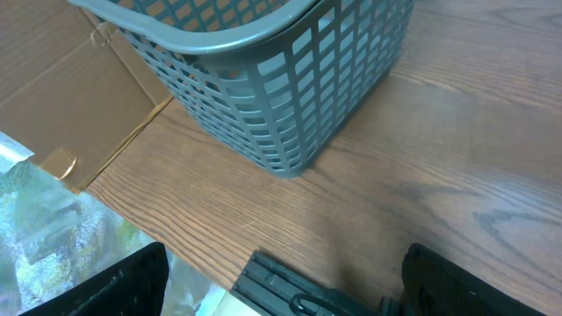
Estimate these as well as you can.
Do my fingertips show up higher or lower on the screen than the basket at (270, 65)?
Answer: Lower.
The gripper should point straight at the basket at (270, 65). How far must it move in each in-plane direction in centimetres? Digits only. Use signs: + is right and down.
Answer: -1.0, -3.7
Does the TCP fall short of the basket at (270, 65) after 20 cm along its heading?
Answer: Nope.
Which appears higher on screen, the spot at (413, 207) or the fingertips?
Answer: The spot at (413, 207).
